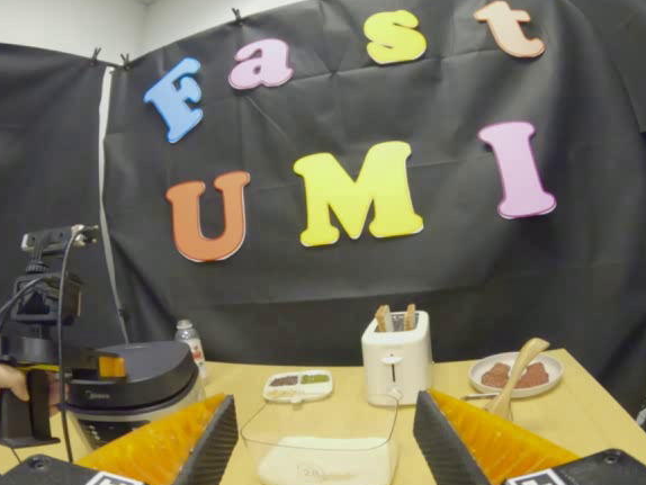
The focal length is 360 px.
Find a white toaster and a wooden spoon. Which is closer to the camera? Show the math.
White toaster: pixel (396, 349), depth ≈ 63.5 cm
Wooden spoon: pixel (536, 343), depth ≈ 44.7 cm
Compare the depths: 44.7 < 63.5
Closer to the camera: wooden spoon
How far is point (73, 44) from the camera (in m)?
1.31
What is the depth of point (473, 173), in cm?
92.7
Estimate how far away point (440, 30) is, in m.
0.93
